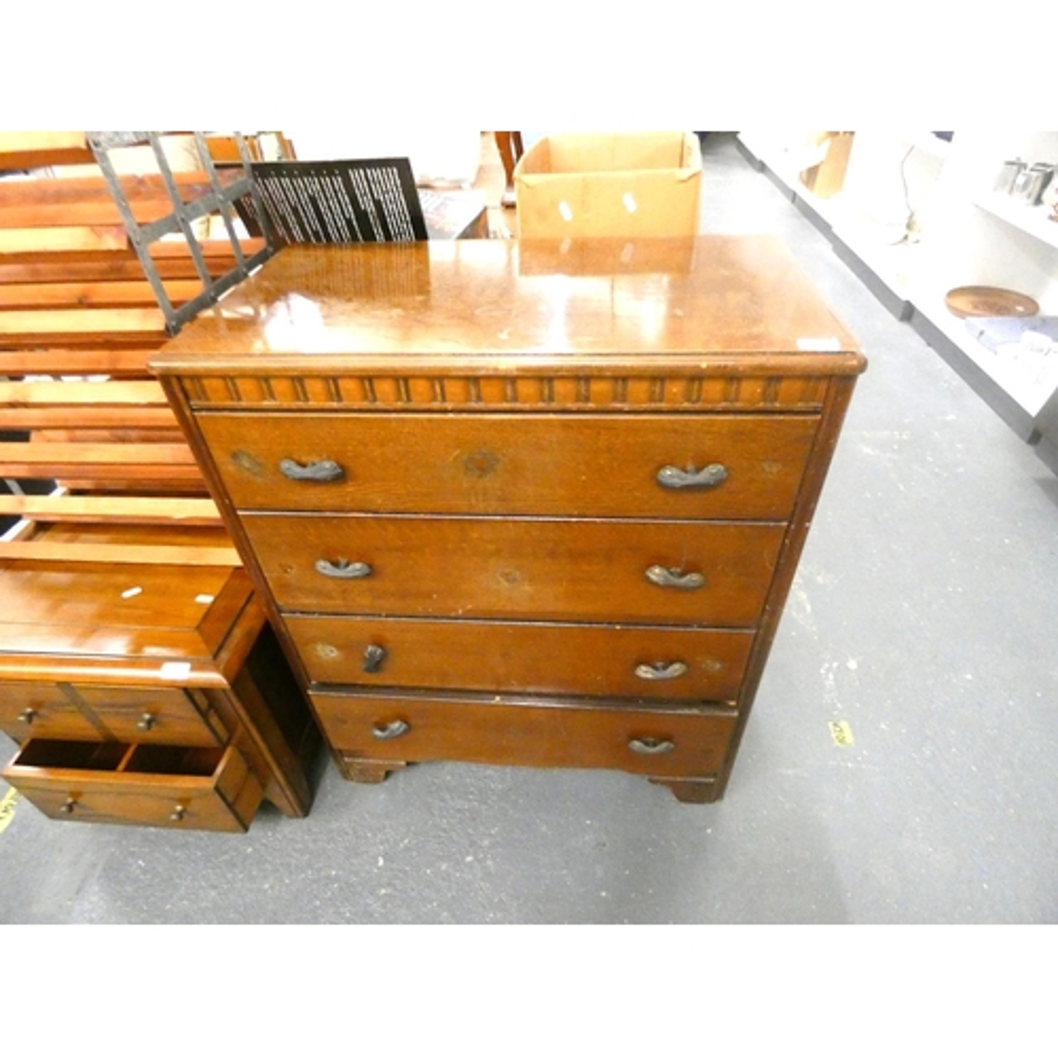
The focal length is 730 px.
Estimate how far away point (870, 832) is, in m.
1.322
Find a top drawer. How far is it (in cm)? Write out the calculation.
Location: (513, 464)
Opposite edges: (216, 460), (800, 468)
Span in the image = √((800 − 216)² + (468 − 460)²) = 584 px
Real span ≈ 69.3 cm
Distance from the camera = focal length × real span ÷ span in the image = 730 × 69.3 ÷ 584 = 86.6 cm
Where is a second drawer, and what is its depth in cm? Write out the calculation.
Location: (519, 566)
Opposite edges: (261, 561), (769, 574)
Span in the image = √((769 − 261)² + (574 − 561)²) = 508 px
Real span ≈ 68.1 cm
Distance from the camera = focal length × real span ÷ span in the image = 730 × 68.1 ÷ 508 = 97.9 cm
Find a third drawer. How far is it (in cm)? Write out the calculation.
Location: (523, 654)
Opposite edges: (295, 642), (743, 667)
Span in the image = √((743 − 295)² + (667 − 642)²) = 449 px
Real span ≈ 67.8 cm
Distance from the camera = focal length × real span ÷ span in the image = 730 × 67.8 ÷ 449 = 110.2 cm
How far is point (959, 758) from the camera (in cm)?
141.6
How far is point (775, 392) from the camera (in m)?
0.782
